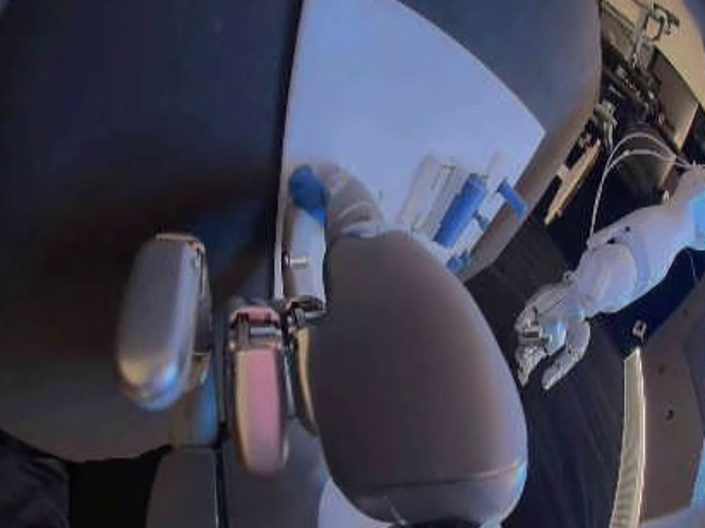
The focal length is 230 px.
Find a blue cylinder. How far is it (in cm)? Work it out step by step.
Location: (467, 199)
Edges: (441, 245), (481, 178)
Span in pixels = √((481 - 441)² + (245 - 178)²) = 78 px
True span ≈ 6.3 cm
Distance from the camera = focal length · true span / span in pixels = 230 · 6.3 / 78 = 18.6 cm
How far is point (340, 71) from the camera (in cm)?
8.8
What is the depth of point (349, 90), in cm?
9.7
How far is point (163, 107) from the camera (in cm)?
6.2
